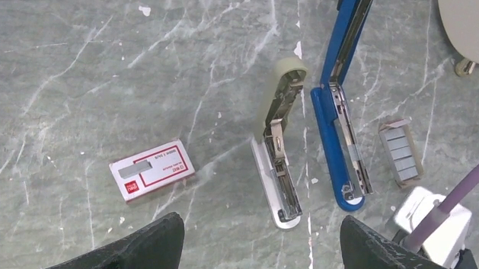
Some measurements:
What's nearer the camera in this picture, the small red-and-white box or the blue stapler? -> the small red-and-white box
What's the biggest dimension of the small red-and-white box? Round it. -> 0.07 m
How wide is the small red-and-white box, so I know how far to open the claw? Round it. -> 0.04 m
